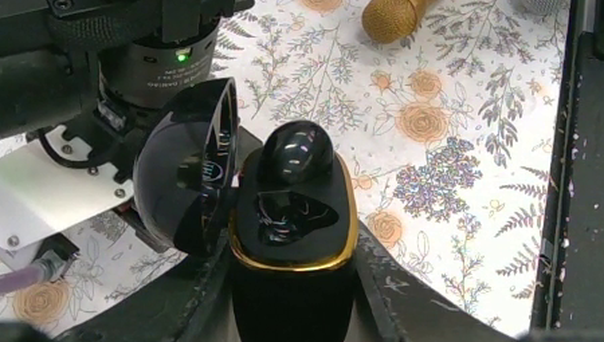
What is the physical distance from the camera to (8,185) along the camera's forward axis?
0.962ft

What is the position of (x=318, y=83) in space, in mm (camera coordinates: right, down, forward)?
(15, -77, 510)

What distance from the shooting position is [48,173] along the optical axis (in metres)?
0.305

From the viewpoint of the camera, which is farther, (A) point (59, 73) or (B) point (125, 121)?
(B) point (125, 121)

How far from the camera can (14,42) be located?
0.714 ft

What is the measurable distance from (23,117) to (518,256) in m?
0.347

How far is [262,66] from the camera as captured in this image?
0.519 metres

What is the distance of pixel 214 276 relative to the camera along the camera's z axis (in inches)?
3.99

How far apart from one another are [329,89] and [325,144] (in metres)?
0.395

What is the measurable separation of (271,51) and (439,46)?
155 millimetres

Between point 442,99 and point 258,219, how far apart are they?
0.424 meters

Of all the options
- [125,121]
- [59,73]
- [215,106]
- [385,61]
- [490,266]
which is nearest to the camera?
[215,106]

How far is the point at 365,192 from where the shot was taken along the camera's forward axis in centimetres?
45.5

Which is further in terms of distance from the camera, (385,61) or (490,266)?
(385,61)

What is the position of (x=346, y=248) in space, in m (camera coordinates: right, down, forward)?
(0.008, 0.014, 0.102)

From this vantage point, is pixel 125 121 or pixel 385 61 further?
pixel 385 61

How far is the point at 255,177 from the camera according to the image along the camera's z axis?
4.32 inches

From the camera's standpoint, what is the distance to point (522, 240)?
0.435m

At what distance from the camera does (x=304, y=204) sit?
0.346ft

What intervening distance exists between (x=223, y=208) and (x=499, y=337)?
0.051 m

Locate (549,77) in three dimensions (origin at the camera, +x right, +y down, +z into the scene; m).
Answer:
(0.221, -0.084, 0.513)

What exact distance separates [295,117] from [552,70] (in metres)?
0.237

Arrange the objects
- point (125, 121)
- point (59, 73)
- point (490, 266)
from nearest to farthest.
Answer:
point (59, 73)
point (125, 121)
point (490, 266)
